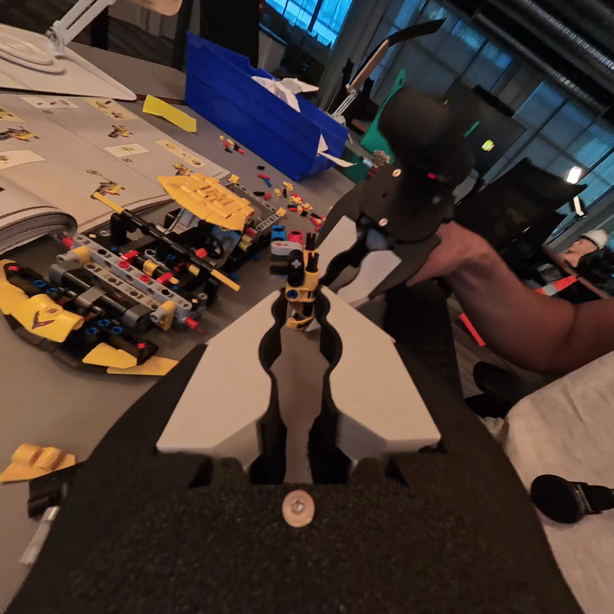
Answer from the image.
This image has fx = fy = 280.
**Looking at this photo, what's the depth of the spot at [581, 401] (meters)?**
0.266 m, roughly.

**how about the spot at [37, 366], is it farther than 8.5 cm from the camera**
Yes.

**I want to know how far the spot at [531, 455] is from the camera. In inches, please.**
10.3 in or so.

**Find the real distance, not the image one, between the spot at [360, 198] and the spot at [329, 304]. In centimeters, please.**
15.9 cm

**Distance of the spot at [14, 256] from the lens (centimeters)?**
Maybe 18.0 cm.

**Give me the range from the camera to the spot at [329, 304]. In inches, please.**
Estimated at 4.6 in.

